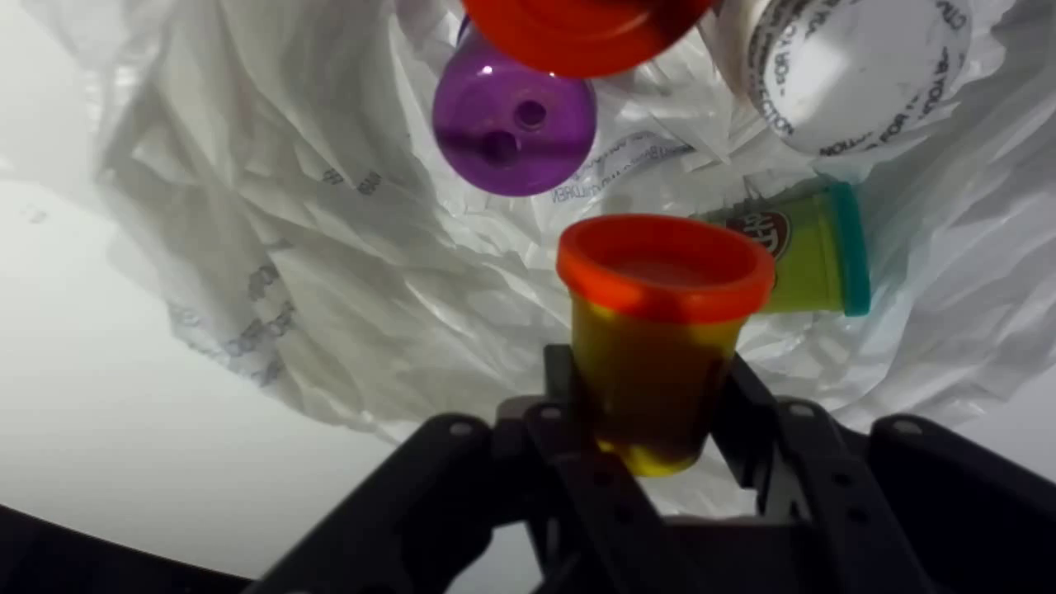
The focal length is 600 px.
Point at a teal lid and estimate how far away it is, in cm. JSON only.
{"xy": [845, 205], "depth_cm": 22.4}
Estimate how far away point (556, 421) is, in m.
0.122
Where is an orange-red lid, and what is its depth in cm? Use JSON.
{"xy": [669, 269], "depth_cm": 15.4}
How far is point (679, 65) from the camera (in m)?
0.199
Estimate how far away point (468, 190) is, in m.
0.239
